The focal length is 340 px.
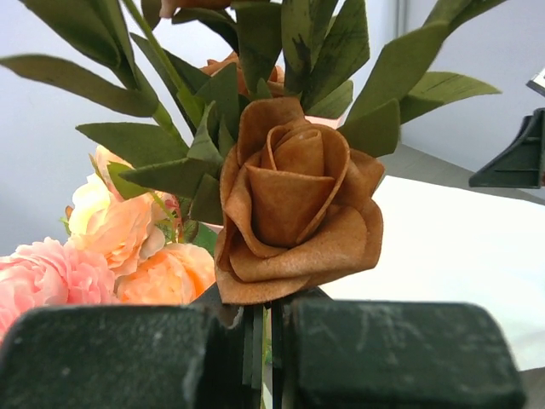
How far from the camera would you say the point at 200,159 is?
3.91 inches

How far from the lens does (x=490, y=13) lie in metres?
0.765

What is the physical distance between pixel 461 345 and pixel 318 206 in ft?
0.175

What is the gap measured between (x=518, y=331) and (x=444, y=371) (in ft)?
2.357

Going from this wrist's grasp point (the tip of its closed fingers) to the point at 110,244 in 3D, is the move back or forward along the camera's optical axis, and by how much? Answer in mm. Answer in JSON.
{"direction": "forward", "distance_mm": 22}

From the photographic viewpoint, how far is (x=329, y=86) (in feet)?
0.347

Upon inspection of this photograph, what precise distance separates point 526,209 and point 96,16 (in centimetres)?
95.7

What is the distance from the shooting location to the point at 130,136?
0.115m

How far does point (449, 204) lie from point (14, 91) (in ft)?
3.132

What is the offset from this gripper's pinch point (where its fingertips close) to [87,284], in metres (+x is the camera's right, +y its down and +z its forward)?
(-0.085, 0.019, 0.008)

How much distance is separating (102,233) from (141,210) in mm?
23

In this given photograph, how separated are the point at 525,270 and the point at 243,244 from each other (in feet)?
2.571

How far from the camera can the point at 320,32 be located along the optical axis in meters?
0.096

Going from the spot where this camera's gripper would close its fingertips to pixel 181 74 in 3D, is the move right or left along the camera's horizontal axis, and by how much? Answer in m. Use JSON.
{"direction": "left", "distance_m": 0.029}

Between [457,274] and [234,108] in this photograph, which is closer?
[234,108]

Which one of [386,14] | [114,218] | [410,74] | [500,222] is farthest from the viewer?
[386,14]

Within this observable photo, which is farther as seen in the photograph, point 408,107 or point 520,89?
point 520,89

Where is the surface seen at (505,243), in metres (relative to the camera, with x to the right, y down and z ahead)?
(0.509, 0.081, 0.726)

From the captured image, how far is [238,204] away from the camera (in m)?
0.084

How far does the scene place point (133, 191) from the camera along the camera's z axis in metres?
0.156

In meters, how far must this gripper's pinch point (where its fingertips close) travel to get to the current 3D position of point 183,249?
0.072

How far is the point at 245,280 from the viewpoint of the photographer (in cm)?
8.6

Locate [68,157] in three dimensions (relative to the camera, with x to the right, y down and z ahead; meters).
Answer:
(-0.406, -0.097, 0.656)

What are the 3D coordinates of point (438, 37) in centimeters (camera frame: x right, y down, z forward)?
(4.7, -4.8, 9.4)

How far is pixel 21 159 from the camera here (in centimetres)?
61.5

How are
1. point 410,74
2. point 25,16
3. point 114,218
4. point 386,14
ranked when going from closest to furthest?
point 410,74 < point 114,218 < point 25,16 < point 386,14

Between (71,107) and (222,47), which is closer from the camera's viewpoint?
(71,107)
